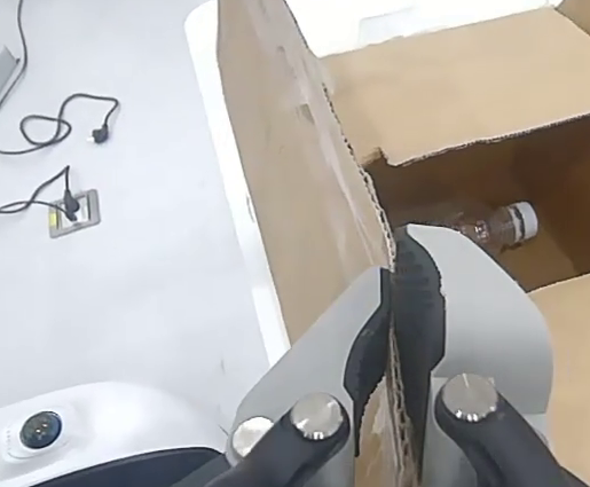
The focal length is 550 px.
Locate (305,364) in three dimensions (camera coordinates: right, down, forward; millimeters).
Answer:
(1, 23, 99)

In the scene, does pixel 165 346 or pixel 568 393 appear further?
pixel 165 346

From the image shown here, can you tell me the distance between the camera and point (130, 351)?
3.759ft

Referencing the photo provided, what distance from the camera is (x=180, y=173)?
140.0 centimetres

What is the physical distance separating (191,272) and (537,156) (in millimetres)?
917

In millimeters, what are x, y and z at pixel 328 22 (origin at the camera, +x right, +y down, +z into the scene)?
(33, -257, 668)

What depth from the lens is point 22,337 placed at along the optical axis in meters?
1.218

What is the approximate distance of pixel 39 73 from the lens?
5.731ft

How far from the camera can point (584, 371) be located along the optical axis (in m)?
0.226

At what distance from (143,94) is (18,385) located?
82.4cm

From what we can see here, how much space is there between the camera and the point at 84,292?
4.106 ft

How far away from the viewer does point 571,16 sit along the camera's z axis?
352 millimetres

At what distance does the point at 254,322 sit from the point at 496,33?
0.858m

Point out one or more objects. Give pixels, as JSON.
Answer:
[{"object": "clear bottle", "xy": [495, 224]}]

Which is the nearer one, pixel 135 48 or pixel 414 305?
pixel 414 305

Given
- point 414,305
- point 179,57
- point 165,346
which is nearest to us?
point 414,305

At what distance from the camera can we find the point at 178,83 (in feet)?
5.291
